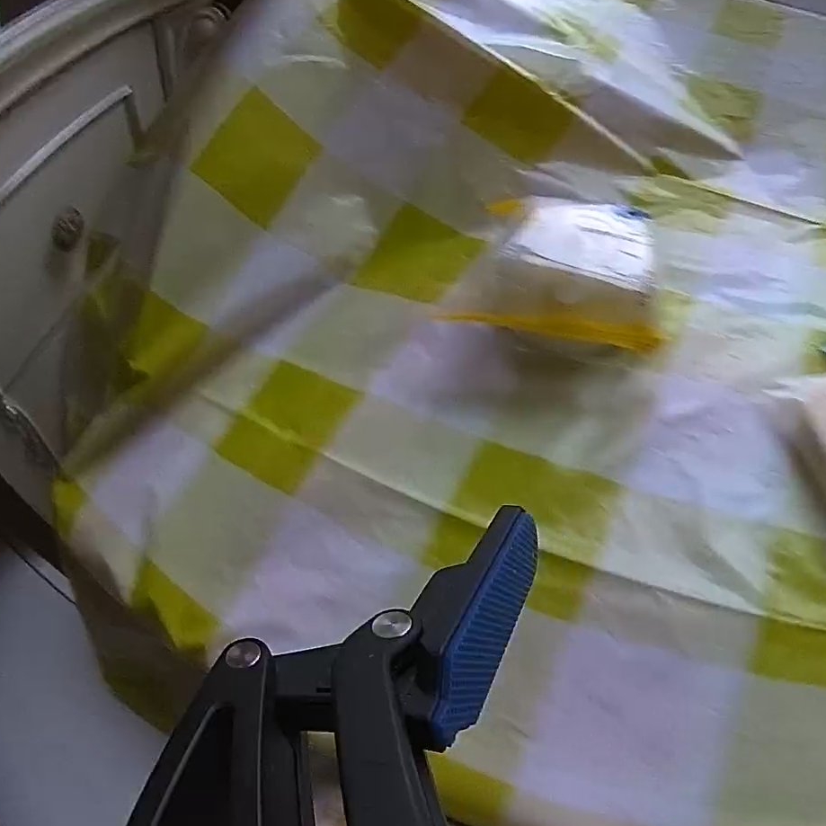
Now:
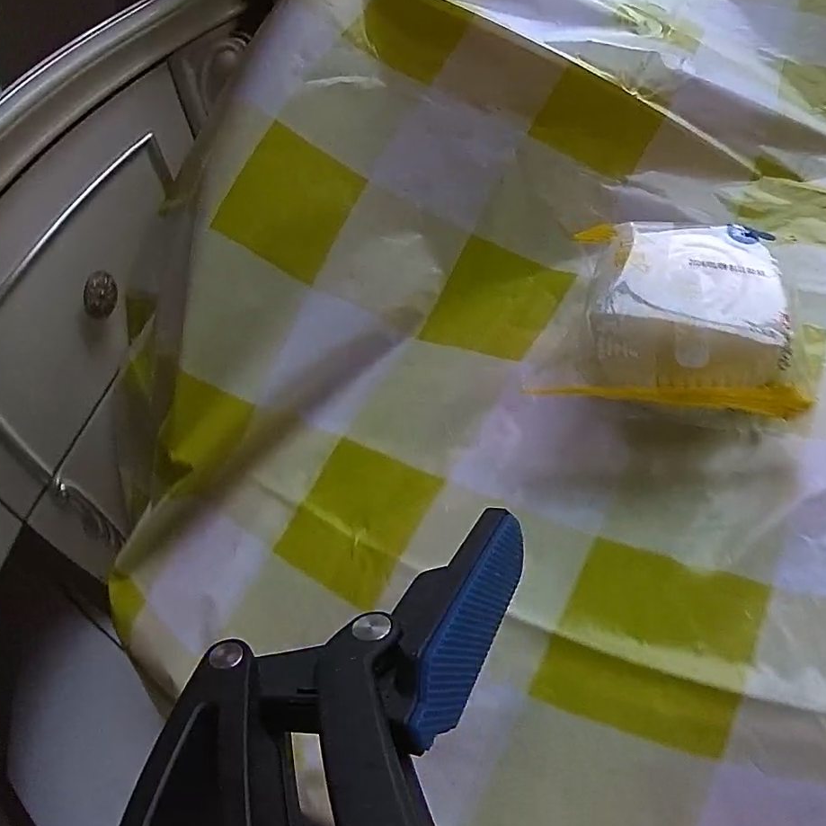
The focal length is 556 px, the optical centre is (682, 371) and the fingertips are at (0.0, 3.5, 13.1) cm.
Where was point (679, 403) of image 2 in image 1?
[557, 334]
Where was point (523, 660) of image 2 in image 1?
[417, 533]
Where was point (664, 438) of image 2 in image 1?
[546, 368]
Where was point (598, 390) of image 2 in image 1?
[492, 317]
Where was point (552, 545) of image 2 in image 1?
[448, 445]
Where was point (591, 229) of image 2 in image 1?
[502, 202]
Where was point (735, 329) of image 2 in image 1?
[606, 278]
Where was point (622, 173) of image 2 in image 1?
[535, 160]
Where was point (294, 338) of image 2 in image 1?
[246, 275]
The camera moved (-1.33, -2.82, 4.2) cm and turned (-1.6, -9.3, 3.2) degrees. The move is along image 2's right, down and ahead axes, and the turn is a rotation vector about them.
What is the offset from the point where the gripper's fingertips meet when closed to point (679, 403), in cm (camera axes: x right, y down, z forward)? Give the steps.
Match in image 1: (557, 334)
Lens distortion: small
Corrected for the turn = (557, 334) rotated by (1.6, 9.3, -3.2) degrees = (647, 324)
Disparity in y = 324 - 403 = -79 px
Pixels from centre = 324 - 371 = -47 px
Depth = (focal length × move down - pixels from centre × move ahead) / disparity = (556 × (-2.82) - (-47) × 4.2) / (-79) = (-1567.92 - (-197.4)) / (-79) = -1370.52 / (-79) = 17.3 cm
Right of the camera = (x - centre x) × depth / focal length = (679 - 682) × 17.3 / 556 = -0.1 cm
Down from the camera = (y - centre y) × depth / focal length = (403 - 371) × 17.3 / 556 = 1.0 cm
Offset = (right, down, depth) - fingertips = (-0.1, 1.0, 17.3) - (0.0, 3.5, 13.1) = (-0.1, -2.5, 4.2) cm
Is that point where the fingertips would close? no
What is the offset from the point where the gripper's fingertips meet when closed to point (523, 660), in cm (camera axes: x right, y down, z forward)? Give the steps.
Match in image 1: (417, 533)
Lens distortion: too large to triangulate
Depth ≈ 13.9 cm
Right of the camera ≈ -4.5 cm
Down from the camera ≈ 8.3 cm
Offset = (right, down, depth) - fingertips = (-4.5, 8.3, 13.9) - (0.0, 3.5, 13.1) = (-4.5, 4.8, 0.8) cm
Is that point where the fingertips would close? no
